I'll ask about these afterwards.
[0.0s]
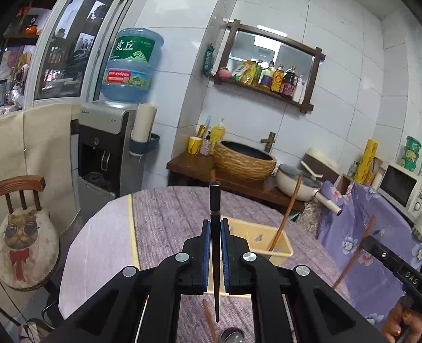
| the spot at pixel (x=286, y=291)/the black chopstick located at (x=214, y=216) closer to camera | the spot at pixel (x=286, y=291) |
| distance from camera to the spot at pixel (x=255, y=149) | 113.3 cm |
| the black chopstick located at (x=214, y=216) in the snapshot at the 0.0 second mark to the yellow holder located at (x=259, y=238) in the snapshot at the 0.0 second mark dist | 23.1 cm |
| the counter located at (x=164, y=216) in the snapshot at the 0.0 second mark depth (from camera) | 47.9 cm |
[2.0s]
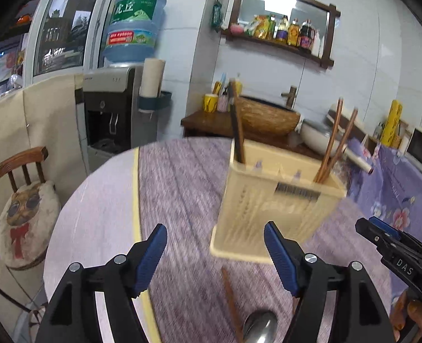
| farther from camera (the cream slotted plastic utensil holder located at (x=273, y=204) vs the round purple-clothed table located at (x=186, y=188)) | the round purple-clothed table |
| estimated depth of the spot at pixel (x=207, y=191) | 36.3 cm |
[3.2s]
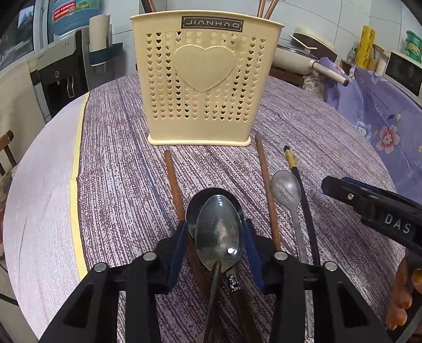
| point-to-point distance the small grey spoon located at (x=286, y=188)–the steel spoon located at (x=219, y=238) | 8.5 cm |
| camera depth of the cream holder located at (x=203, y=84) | 15.2 cm |
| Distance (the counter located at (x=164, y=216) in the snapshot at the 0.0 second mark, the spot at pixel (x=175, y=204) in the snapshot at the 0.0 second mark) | 7.2 cm |
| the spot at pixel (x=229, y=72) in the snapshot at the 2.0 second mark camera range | 103.3 cm |
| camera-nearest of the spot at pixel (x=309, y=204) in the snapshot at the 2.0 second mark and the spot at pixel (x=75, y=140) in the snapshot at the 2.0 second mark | the spot at pixel (x=309, y=204) in the snapshot at the 2.0 second mark |
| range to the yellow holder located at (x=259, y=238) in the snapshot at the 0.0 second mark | 30.1 cm |
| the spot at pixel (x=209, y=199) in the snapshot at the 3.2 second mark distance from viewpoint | 12.8 cm |
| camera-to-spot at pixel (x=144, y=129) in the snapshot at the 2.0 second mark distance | 79.5 cm |
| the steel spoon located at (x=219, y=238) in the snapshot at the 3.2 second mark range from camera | 11.0 cm |
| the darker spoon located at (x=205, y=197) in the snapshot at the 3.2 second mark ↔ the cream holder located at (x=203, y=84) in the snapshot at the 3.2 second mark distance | 10.7 cm |
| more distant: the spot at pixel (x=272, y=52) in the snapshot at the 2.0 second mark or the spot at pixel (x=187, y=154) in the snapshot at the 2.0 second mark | the spot at pixel (x=272, y=52) in the snapshot at the 2.0 second mark |
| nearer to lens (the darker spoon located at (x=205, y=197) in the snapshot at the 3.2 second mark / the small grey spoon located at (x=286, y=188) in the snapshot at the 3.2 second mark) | the darker spoon |
